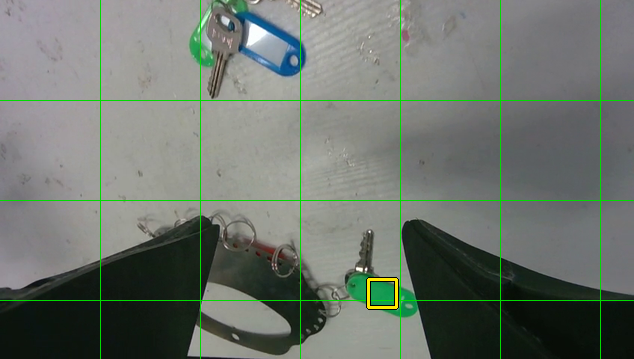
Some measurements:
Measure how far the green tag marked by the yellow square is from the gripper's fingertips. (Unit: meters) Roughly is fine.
0.10
